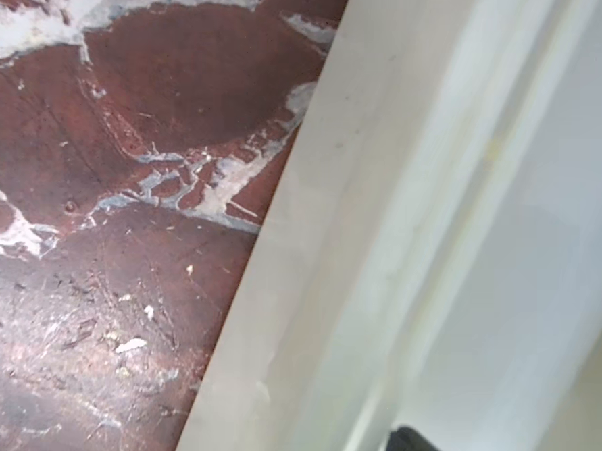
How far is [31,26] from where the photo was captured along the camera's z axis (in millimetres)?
125

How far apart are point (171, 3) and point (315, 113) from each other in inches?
2.32

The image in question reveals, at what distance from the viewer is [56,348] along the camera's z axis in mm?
155

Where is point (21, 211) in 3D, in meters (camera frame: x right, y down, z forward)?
(-0.096, -0.004, 0.139)

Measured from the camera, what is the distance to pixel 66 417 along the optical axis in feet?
0.54

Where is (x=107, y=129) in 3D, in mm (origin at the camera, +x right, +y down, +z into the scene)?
(-65, -30, 141)

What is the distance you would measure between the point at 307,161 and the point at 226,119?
0.102ft

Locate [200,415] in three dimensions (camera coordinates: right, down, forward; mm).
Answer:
(-40, 68, 178)

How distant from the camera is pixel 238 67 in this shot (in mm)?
149

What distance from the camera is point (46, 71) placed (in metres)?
0.13

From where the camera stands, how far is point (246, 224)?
0.16 meters

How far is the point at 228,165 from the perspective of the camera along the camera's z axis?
0.16 metres

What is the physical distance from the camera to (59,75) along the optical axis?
132mm

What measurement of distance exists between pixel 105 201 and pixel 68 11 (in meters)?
0.06

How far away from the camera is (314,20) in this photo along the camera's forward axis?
0.501 feet

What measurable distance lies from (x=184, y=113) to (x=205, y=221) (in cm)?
3.6
